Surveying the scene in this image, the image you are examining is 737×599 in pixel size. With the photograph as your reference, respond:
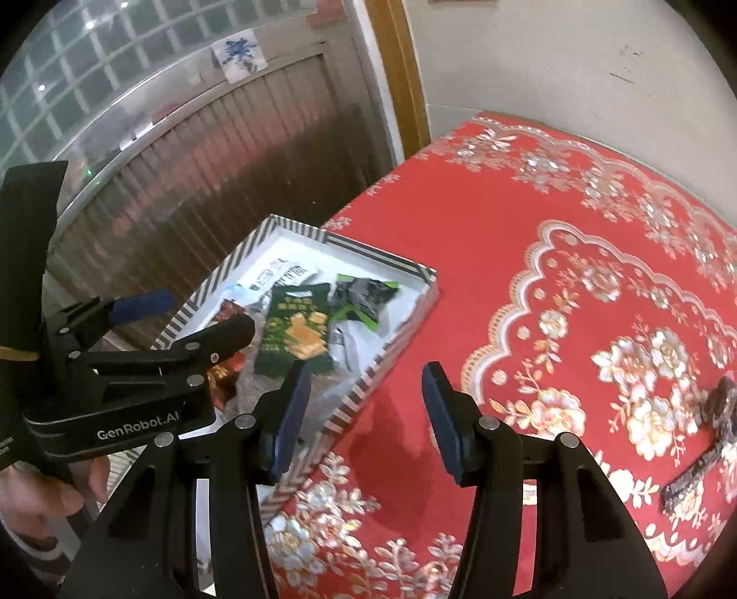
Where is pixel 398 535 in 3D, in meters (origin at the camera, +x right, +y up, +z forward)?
(0.023, -0.161, 0.145)

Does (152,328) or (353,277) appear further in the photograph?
(152,328)

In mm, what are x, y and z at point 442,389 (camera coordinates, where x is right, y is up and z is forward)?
(28, -32, 97)

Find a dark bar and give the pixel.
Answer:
[691, 479]

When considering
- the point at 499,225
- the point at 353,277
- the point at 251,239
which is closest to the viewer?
the point at 353,277

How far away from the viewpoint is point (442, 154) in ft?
1.282

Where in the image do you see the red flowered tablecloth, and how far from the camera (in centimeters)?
(461, 277), 25.4 centimeters

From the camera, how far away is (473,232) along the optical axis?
0.925 feet

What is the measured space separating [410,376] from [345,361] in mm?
52

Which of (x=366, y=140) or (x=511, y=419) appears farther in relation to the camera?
(x=366, y=140)

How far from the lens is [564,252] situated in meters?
0.238

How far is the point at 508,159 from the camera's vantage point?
0.349 metres

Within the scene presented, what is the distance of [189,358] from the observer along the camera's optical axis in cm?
9.7

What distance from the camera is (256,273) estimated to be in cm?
32.3

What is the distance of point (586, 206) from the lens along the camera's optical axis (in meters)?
0.265

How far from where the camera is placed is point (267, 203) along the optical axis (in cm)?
48.3

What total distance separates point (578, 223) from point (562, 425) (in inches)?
9.09

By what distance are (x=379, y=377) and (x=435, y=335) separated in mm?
59

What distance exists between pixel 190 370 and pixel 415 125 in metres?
0.715

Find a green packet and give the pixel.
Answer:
(300,332)
